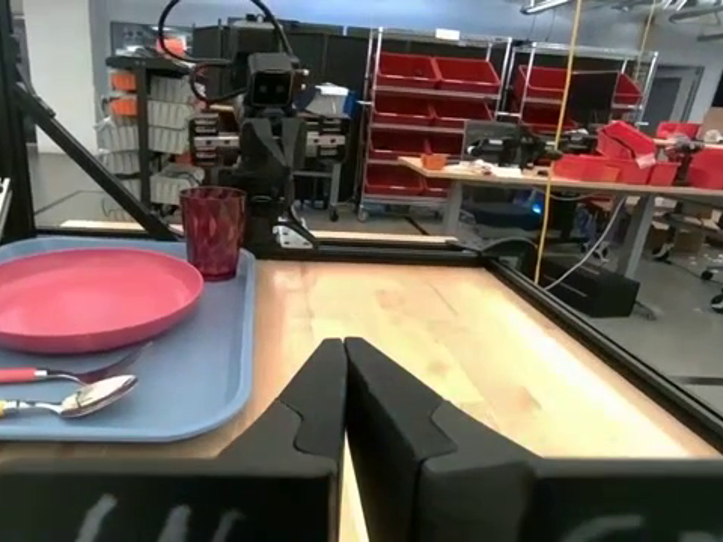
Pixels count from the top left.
Q1. Please work out how wide the dark red cup at column 211, row 204 is. (in cm) A rough figure will do. Spell it out.
A1. seven centimetres

Q2. Give me a length estimate for the dark red cup at column 211, row 204. (in cm) A rough figure will do. Spell it out.
A2. thirteen centimetres

Q3. Taking depth into account, what's the distance between the fork at column 11, row 375 and the dark red cup at column 211, row 204? (in cm) A rough figure will do. Spell it out.
A3. thirty centimetres

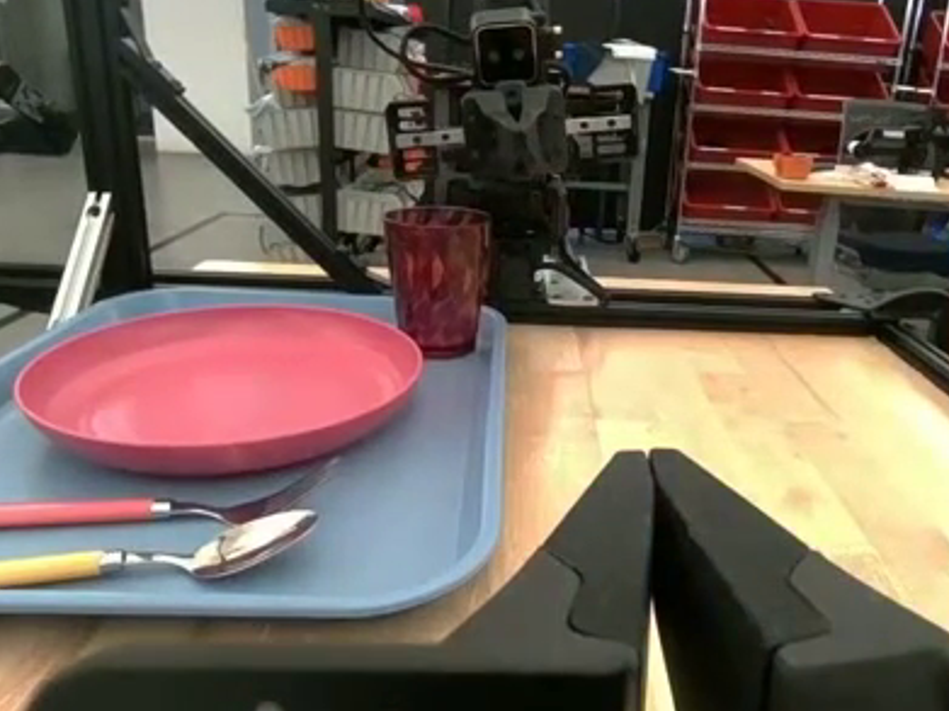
Q4. Taking depth into account, what's the distance between the silver-bowled metal spoon at column 258, row 539 and the dark red cup at column 435, row 236? (in cm) A rough figure will do. Spell it out.
A4. thirty centimetres

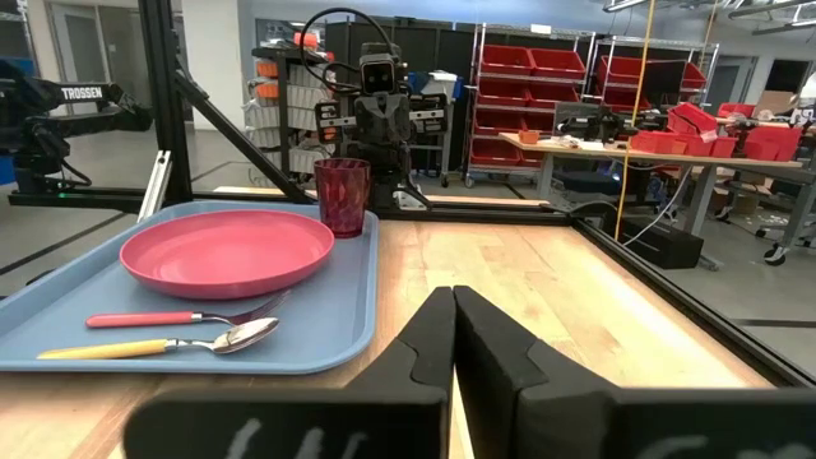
Q5. Taking depth into account, what's the distance between the silver-bowled metal spoon at column 247, row 333 and the fork at column 100, row 320? (in cm) A rough figure will do. Spell it out.
A5. fifteen centimetres

